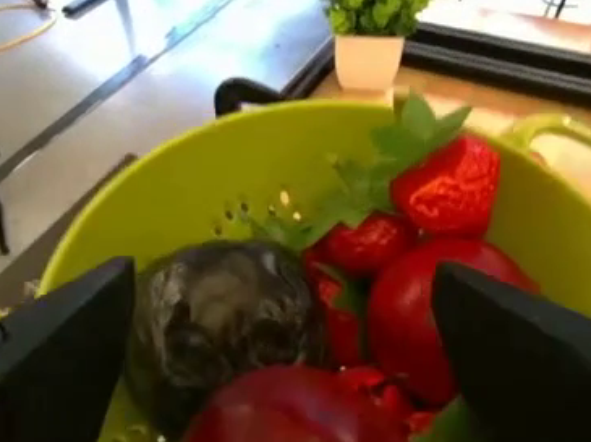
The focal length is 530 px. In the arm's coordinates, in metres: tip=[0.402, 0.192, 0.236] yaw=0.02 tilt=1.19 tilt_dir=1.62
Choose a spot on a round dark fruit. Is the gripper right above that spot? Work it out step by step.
Round dark fruit: pixel (221, 316)
Spot straight below the gripper: (281, 328)
Gap right in the picture ~ -0.014 m
Gap up in the picture ~ 0.002 m
Picture right, in the arm's axes = (cos(yaw), sin(yaw)) = (cos(0.02), sin(0.02)) = (1.000, 0.020)
Picture up, in the arm's axes = (-sin(yaw), cos(yaw)) = (-0.020, 1.000)
Move = gap right * picture right + gap up * picture up = -0.014 * (1.000, 0.020) + 0.002 * (-0.020, 1.000) = (-0.014, 0.002) m
New position = tip + move = (0.402, 0.192) + (-0.014, 0.002) = (0.388, 0.194) m
Distance to move = sqrt((-0.014)**2 + 0.002**2) = 0.014 m
Lined up (within 0.02 m)? 0.014 < 0.02, so yes
